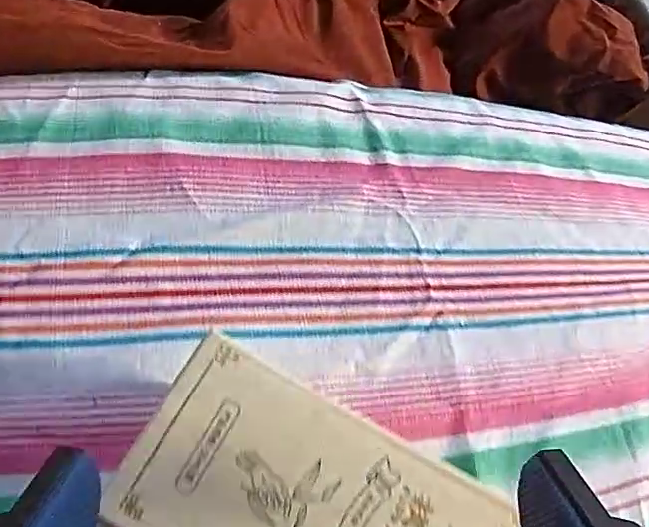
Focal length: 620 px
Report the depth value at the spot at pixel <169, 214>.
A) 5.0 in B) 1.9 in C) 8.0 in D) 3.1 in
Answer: C
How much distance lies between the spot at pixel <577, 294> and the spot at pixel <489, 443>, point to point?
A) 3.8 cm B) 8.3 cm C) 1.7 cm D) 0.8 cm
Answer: B
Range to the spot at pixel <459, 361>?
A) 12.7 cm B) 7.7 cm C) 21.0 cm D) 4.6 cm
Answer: C
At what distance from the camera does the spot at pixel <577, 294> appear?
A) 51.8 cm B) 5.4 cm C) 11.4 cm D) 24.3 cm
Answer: D
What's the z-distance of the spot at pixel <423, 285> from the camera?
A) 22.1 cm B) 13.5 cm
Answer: A
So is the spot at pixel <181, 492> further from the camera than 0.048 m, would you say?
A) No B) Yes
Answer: B
